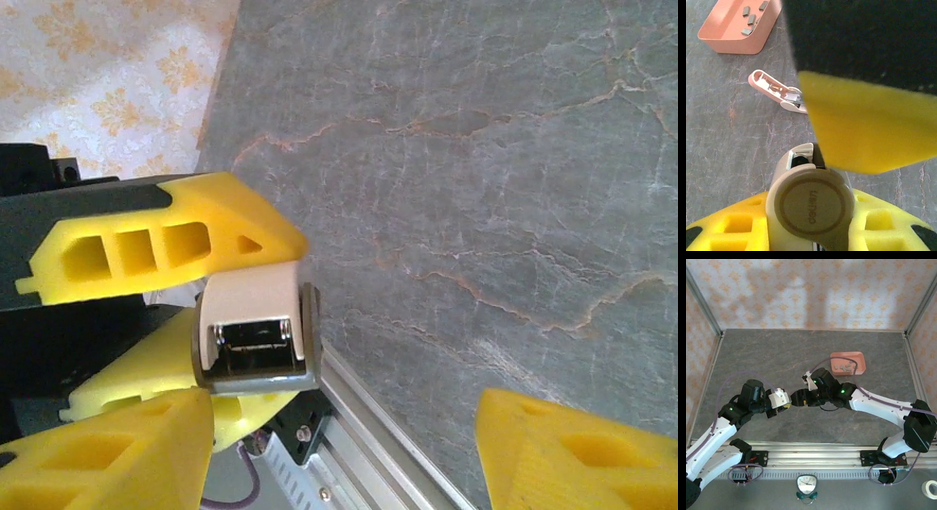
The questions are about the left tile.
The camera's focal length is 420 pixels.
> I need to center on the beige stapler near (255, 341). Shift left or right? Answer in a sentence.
With respect to the fingers, the beige stapler near (255, 341) is located on the left.
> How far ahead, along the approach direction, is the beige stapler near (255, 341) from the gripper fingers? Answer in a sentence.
In the gripper's forward direction, the gap from the tips to the beige stapler near (255, 341) measures 0.8 centimeters.
